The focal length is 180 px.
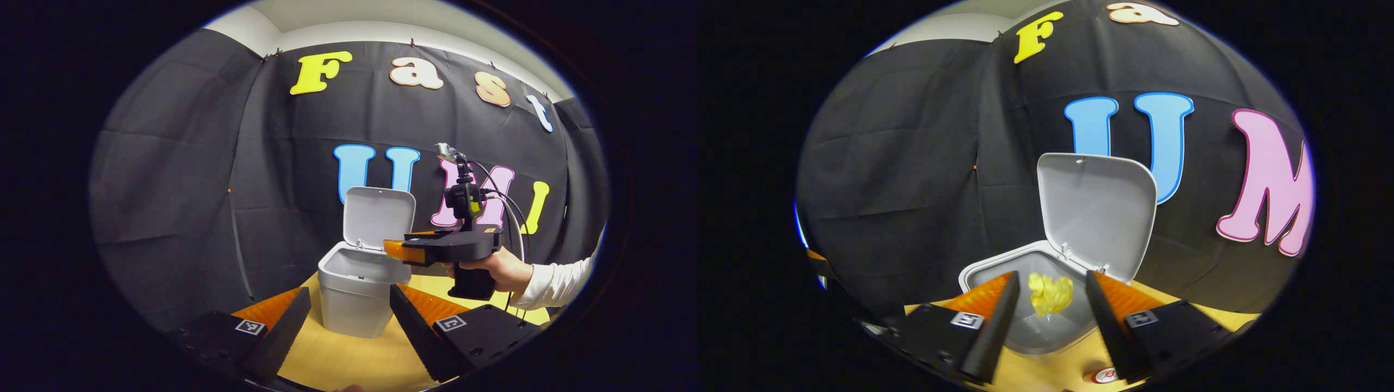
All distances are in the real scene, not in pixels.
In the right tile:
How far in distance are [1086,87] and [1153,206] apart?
1.376 ft

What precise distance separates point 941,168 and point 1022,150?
34.2 centimetres

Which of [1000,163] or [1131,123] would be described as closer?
[1131,123]

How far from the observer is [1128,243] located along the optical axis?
0.192 m

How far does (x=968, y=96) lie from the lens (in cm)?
52.9

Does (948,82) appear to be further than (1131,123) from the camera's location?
Yes

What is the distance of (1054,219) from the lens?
30.4 cm

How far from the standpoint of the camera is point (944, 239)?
69.6 cm

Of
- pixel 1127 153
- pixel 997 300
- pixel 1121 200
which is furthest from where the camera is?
pixel 1127 153

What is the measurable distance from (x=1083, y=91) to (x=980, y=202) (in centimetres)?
66.2

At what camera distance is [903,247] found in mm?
659

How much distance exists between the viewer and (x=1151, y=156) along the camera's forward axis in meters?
0.320

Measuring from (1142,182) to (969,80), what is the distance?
2.461 feet

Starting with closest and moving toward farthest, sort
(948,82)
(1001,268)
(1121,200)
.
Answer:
(1121,200) → (1001,268) → (948,82)

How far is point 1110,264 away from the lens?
0.744ft

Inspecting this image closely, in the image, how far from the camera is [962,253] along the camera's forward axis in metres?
0.737

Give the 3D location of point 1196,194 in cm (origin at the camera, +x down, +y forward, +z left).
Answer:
(-1.3, 26.3, -30.6)

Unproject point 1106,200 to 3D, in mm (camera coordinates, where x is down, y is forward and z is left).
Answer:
(-1, 202, -71)

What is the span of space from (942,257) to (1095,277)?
2.821 feet

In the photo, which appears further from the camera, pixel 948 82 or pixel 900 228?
pixel 900 228

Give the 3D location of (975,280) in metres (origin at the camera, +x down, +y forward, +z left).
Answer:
(0.154, 0.250, 0.126)

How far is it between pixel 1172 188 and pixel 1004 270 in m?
0.393

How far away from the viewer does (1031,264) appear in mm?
336
